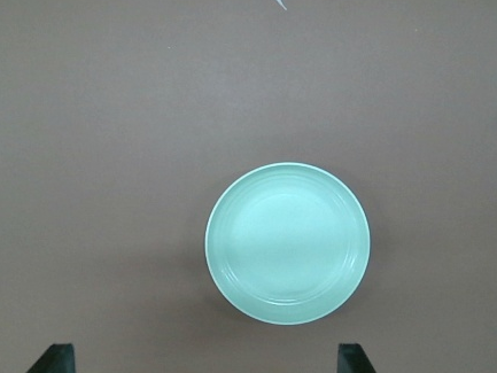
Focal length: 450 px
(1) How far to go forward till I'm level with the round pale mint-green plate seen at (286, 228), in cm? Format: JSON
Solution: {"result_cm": 38.8}
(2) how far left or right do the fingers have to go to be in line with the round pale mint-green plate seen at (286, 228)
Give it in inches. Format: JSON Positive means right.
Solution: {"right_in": 2.9}
